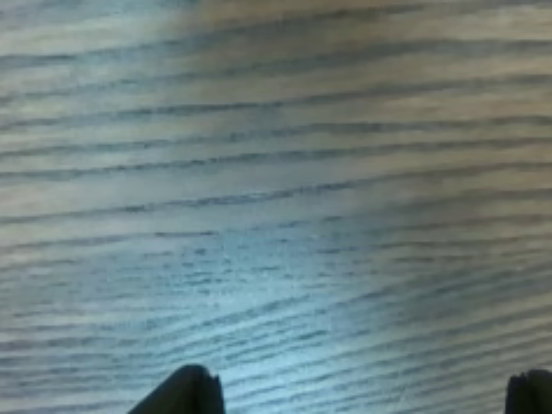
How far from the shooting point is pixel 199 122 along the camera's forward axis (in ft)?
0.545

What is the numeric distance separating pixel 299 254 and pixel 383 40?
54 millimetres

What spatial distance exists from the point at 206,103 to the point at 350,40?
1.33 inches

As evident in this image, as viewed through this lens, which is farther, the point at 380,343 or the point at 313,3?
the point at 380,343

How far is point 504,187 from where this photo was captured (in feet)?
0.564

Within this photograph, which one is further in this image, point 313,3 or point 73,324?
point 73,324

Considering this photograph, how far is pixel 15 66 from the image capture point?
0.161 meters

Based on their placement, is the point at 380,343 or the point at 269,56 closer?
the point at 269,56

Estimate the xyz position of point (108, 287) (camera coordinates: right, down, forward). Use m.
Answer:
(-0.038, 0.018, 0.184)

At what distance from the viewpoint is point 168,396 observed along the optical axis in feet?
0.281

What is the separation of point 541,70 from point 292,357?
3.61 inches

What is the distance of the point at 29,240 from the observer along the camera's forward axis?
179mm

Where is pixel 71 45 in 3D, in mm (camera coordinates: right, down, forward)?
(-42, -34, 159)

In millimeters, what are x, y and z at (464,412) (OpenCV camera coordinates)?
(50, 54, 200)

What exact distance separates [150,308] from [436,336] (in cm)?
7.0

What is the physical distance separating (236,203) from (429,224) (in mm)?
45

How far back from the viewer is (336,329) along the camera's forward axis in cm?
18.9

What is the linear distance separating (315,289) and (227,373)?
3.2 centimetres

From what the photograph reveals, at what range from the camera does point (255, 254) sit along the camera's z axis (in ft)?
0.590

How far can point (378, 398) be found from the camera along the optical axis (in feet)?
0.650

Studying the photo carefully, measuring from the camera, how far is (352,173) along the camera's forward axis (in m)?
0.171
